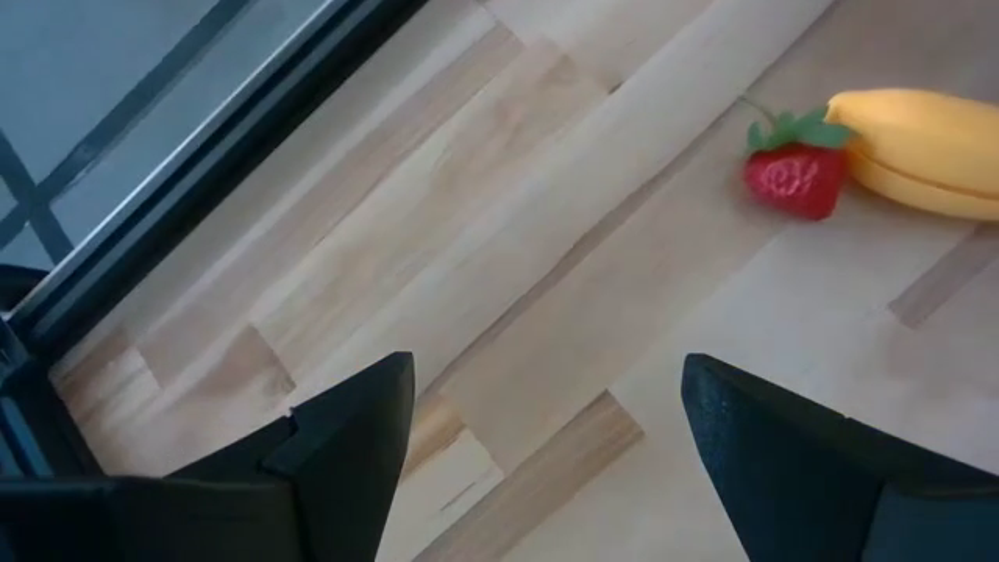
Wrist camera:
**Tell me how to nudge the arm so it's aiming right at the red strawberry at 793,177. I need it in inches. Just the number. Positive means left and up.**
[-3.4, +1.3]

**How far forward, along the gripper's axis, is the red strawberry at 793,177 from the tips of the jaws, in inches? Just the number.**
3.0

